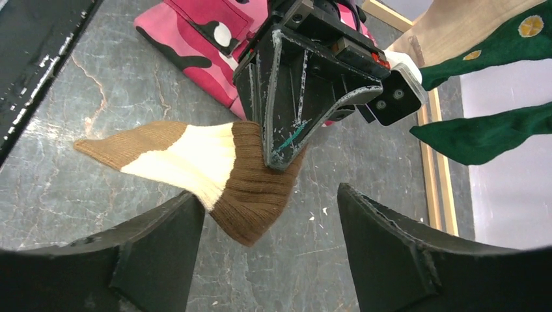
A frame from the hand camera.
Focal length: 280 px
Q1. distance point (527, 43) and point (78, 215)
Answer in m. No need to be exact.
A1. 0.41

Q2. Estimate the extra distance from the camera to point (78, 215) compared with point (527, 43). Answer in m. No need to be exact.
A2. 0.05

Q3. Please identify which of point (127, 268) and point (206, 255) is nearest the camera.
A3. point (127, 268)

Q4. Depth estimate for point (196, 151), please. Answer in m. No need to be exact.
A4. 0.16

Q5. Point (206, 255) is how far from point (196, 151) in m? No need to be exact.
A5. 0.19

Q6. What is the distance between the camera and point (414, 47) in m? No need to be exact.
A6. 0.33

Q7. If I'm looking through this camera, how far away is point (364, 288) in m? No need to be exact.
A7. 0.10

